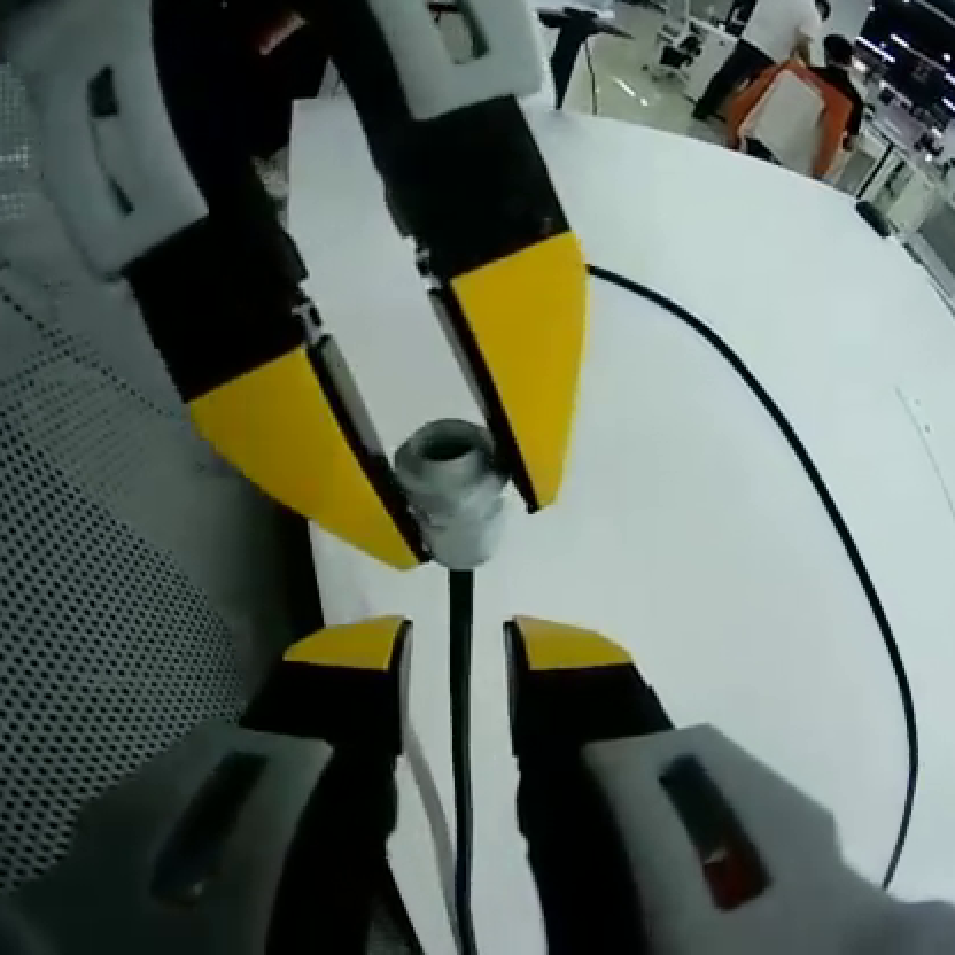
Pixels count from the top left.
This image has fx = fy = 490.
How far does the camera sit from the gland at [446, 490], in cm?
Approx. 8.4 centimeters.

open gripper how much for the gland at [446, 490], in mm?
Approx. 18 millimeters.

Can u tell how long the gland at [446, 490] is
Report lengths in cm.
Approx. 2.9 centimeters.

